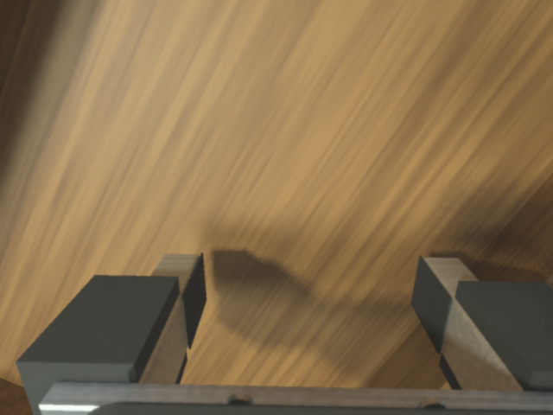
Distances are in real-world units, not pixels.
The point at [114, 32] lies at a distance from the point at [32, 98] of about four centimetres.
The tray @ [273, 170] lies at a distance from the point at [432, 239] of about seven centimetres.
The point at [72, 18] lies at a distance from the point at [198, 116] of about five centimetres.
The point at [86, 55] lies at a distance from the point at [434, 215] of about fourteen centimetres.
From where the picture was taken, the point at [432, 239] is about fourteen centimetres away.
